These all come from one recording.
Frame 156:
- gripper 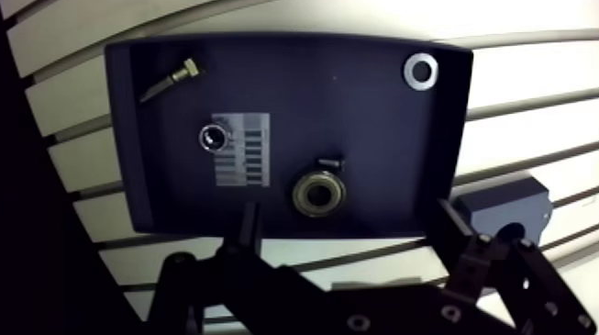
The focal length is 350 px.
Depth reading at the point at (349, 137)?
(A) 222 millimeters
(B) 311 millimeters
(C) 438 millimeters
(A)
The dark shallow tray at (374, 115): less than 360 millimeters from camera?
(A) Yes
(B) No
(A)
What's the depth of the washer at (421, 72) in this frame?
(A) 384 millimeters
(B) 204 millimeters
(B)
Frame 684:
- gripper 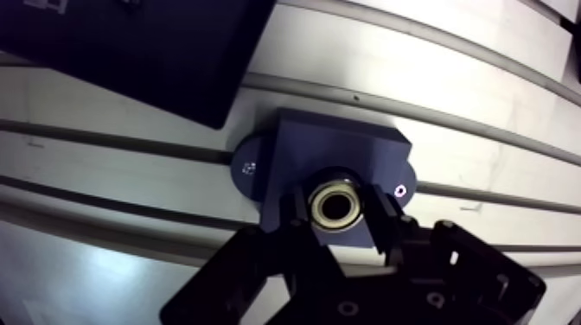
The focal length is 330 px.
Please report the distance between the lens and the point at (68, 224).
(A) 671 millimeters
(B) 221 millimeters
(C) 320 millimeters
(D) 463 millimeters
(B)
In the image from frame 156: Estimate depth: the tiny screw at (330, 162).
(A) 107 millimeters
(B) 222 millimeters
(B)
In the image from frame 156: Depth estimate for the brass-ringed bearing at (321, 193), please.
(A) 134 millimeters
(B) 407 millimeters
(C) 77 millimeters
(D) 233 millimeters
(D)
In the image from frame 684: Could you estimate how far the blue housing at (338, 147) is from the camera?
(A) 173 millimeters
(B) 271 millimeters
(A)
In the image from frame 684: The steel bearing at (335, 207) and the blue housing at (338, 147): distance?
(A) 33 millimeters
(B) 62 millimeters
(A)
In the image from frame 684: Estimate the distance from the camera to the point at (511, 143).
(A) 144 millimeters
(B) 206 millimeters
(B)
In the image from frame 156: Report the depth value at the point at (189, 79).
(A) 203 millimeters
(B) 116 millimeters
(A)
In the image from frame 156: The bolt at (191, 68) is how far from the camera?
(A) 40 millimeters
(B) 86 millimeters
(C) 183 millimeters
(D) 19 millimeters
(C)
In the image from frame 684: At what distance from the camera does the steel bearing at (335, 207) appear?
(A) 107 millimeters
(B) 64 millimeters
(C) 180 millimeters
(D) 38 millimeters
(C)
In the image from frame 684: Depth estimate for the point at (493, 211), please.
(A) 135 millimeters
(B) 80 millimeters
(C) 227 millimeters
(C)
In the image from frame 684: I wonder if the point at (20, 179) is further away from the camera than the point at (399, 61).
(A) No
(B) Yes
(B)
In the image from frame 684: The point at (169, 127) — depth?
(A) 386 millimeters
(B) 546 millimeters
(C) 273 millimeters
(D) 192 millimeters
(D)
